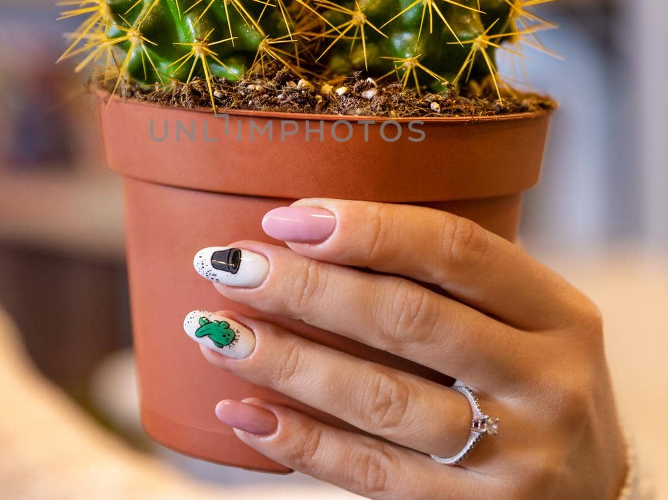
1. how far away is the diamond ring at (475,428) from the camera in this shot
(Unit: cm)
33.1 cm
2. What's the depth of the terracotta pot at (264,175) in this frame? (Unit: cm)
33.8 cm
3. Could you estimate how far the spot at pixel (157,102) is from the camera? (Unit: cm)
34.5 cm
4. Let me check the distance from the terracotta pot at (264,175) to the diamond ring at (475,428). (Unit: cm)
7.7 cm
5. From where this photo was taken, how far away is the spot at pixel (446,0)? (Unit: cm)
33.5 cm
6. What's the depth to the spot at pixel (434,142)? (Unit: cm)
33.1 cm
